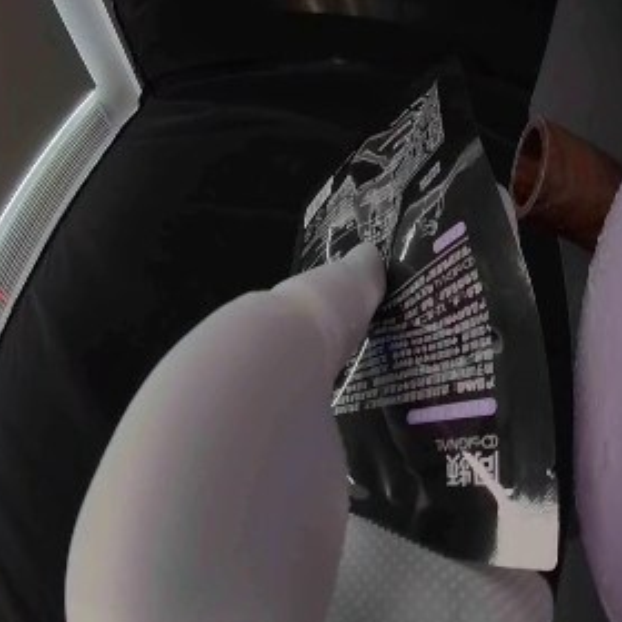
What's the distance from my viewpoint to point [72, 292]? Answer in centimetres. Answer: 80.8 cm
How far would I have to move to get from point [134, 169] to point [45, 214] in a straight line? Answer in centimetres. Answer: 40.9 cm
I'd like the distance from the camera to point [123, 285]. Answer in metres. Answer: 0.791 m
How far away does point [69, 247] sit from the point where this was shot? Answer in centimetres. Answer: 89.6 cm
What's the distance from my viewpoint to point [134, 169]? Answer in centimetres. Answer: 101.0 cm
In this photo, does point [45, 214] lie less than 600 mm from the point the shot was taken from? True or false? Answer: false
